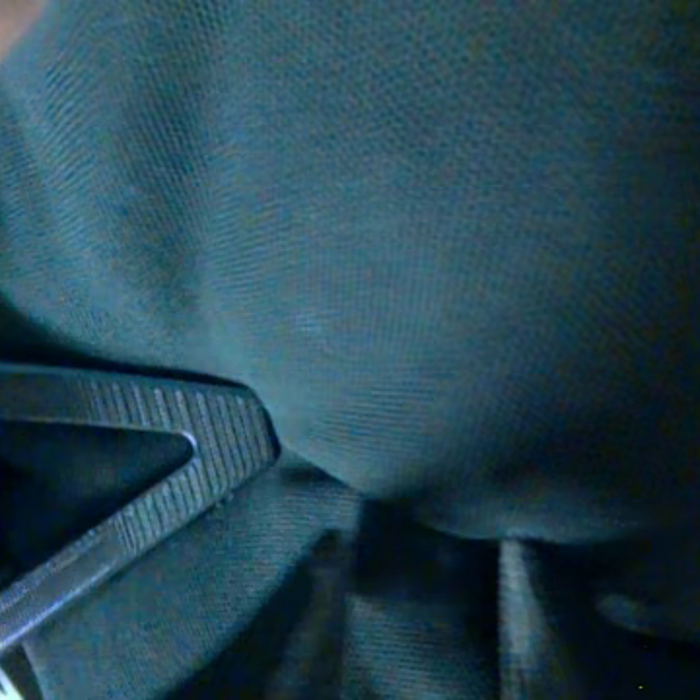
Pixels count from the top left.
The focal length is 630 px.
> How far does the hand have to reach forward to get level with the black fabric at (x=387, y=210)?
around 0.4in
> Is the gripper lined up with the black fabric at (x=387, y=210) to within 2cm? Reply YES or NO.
NO
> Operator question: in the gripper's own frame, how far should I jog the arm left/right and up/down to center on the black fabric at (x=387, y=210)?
0.2in to the left / 2.1in up
